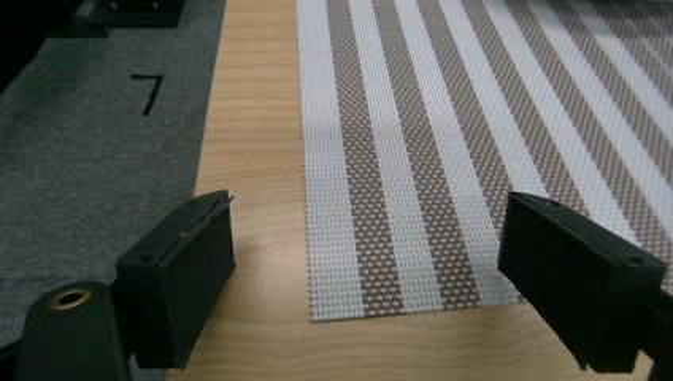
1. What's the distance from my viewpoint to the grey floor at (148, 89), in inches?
About 39.4 in.
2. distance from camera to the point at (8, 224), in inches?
About 30.4 in.
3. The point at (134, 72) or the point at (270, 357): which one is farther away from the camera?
The point at (134, 72).
